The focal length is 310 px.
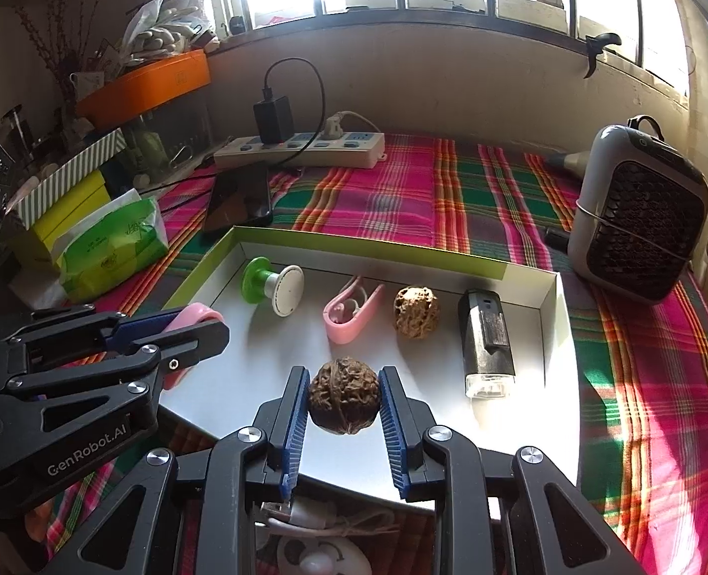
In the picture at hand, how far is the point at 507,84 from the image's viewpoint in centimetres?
35.9

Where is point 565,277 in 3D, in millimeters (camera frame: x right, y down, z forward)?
(176, -10, 211)

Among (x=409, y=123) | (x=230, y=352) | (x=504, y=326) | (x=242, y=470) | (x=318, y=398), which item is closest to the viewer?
(x=242, y=470)

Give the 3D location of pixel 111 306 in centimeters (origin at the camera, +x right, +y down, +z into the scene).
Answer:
(-23.6, 1.7, 23.1)

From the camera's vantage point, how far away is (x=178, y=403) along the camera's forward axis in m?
0.162

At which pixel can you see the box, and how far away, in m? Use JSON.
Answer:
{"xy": [549, 313], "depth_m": 0.170}

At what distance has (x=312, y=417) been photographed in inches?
4.28

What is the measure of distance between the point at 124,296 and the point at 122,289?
0.014 m

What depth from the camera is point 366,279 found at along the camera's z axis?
0.223 meters

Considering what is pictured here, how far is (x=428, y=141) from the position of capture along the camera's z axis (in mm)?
427

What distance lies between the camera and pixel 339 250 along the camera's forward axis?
21.3 cm

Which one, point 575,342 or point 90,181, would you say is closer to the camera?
point 575,342

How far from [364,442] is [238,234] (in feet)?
0.592

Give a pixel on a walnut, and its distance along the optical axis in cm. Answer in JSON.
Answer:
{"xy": [343, 402], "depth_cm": 10.5}

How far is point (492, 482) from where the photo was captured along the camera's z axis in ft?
0.208

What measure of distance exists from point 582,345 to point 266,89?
46.9 centimetres

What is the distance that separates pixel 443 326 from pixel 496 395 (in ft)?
0.185

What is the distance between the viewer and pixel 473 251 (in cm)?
24.1

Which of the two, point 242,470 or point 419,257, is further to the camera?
point 419,257
